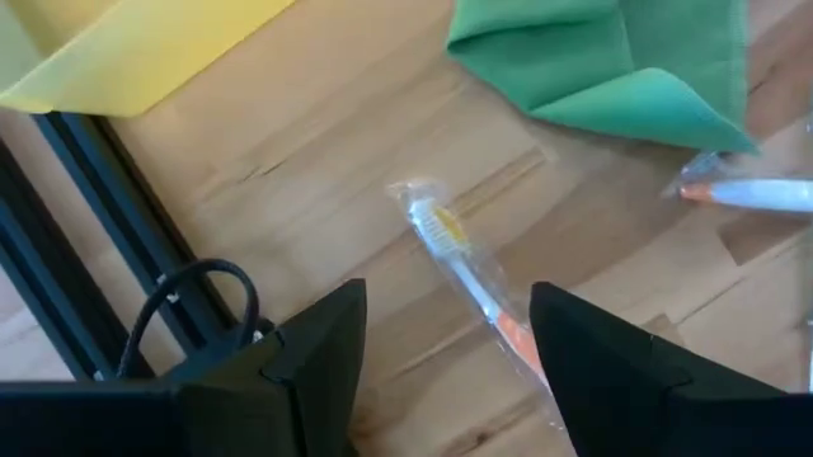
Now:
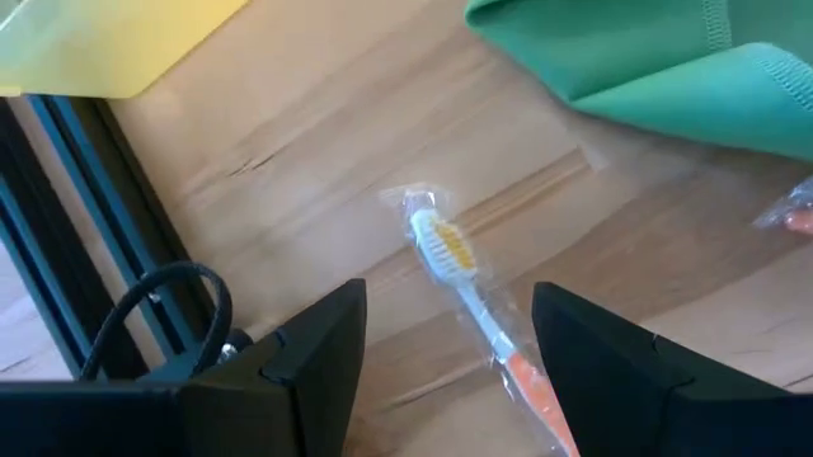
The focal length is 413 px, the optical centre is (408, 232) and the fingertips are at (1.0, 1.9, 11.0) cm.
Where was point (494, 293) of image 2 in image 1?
[483, 263]
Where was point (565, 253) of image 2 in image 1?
[535, 226]
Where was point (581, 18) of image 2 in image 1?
[531, 50]
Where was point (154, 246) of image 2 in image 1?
[168, 250]
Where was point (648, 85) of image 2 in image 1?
[582, 98]
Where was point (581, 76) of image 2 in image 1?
[533, 92]
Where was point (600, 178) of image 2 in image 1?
[555, 168]
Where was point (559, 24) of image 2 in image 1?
[516, 54]
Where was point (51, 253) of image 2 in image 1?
[56, 265]
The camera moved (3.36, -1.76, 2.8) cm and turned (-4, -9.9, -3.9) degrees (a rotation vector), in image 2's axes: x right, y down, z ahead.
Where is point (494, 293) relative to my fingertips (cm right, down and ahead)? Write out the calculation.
In image 1: (483, 263)
Lens distortion: small
Corrected for the turn = (483, 263) rotated by (4, 9.9, 3.9) degrees = (558, 243)
Shift in x = 558 - 494 = 64 px
Pixels from centre = 558 - 408 = 150 px
Depth = (focal length * move right - pixels from centre * move ahead) / shift = (413 * 3.36 - 150 * 2.8) / 64 = (1387.68 - 420) / 64 = 967.68 / 64 = 15.1 cm
Right of the camera = (x - centre x) * depth / focal length = (494 - 408) * 15.1 / 413 = 3.1 cm
Down from the camera = (y - centre y) * depth / focal length = (293 - 232) * 15.1 / 413 = 2.2 cm
From the fingertips = (right, down, depth) - fingertips = (3.1, 2.2, 15.1) - (1.0, 1.9, 11.0) = (2.1, 0.3, 4.1) cm
Would closing now pinch that exact spot? no
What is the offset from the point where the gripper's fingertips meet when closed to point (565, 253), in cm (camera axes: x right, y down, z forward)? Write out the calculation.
In image 1: (535, 226)
Lens distortion: small
Corrected for the turn = (535, 226) rotated by (4, 9.9, 3.9) degrees = (620, 207)
Shift in x = 620 - 565 = 55 px
Pixels from centre = 620 - 408 = 212 px
Depth = (focal length * move right - pixels from centre * move ahead) / shift = (413 * 3.36 - 212 * 2.8) / 55 = (1387.68 - 593.6) / 55 = 794.08 / 55 = 14.4 cm
Right of the camera = (x - centre x) * depth / focal length = (565 - 408) * 14.4 / 413 = 5.5 cm
Down from the camera = (y - centre y) * depth / focal length = (253 - 232) * 14.4 / 413 = 0.7 cm
From the fingertips = (right, down, depth) - fingertips = (5.5, 0.7, 14.4) - (1.0, 1.9, 11.0) = (4.5, -1.2, 3.4) cm
Would closing now pinch that exact spot? no
